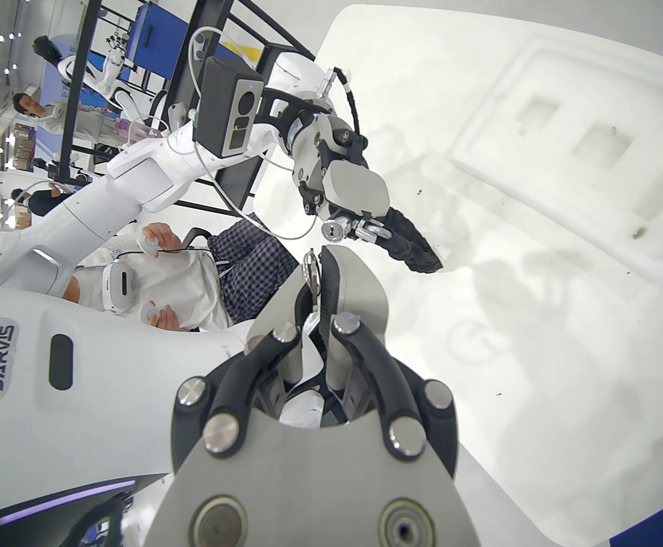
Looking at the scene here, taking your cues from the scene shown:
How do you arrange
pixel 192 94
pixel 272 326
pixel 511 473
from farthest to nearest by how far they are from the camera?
pixel 192 94 > pixel 511 473 > pixel 272 326

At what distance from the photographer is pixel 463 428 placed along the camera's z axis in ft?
1.253

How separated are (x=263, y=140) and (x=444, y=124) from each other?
321 mm

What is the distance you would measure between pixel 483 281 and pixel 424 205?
6.46 inches

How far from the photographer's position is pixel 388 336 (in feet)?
1.574

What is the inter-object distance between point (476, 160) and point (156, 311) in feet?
3.169

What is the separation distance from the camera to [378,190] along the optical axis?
19.7 centimetres

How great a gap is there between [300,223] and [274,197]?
14.6cm

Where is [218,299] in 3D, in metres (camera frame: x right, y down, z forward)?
(-0.389, 0.127, 0.921)

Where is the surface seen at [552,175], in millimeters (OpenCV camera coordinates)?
(304, -118, 300)

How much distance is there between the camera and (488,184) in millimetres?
376

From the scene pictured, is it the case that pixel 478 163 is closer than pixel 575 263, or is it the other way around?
pixel 575 263

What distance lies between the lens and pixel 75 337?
294 mm

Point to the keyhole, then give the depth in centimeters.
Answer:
(332,230), 18.7 centimeters

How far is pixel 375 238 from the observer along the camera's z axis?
7.48 inches

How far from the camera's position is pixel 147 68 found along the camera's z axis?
4.912 feet

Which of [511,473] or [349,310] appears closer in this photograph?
[349,310]

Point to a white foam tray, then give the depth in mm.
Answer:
[564,170], 292 mm

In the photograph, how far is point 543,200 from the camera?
1.006ft
